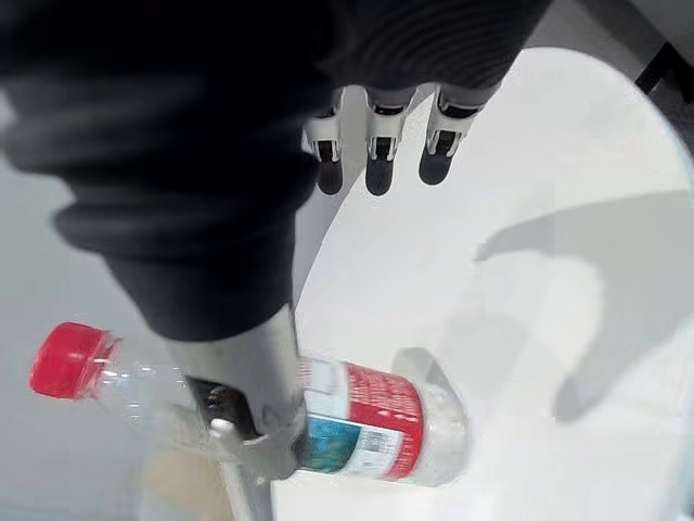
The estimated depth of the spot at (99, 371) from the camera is 14.7 centimetres.
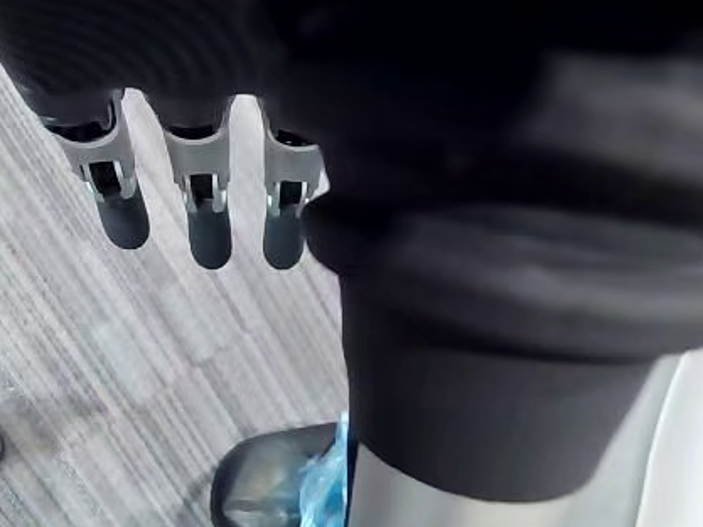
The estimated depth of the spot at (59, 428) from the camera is 52.4 centimetres.
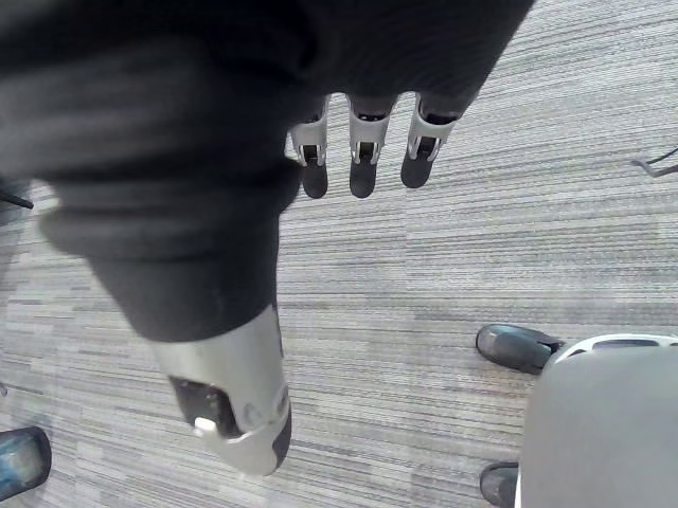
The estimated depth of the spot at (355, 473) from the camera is 59.7 centimetres.
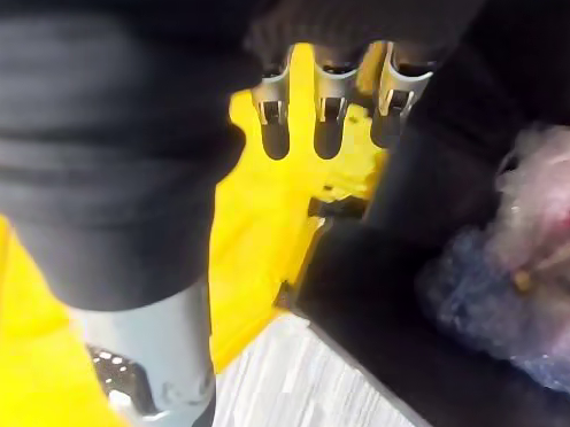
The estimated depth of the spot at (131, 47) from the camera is 4.2 centimetres.
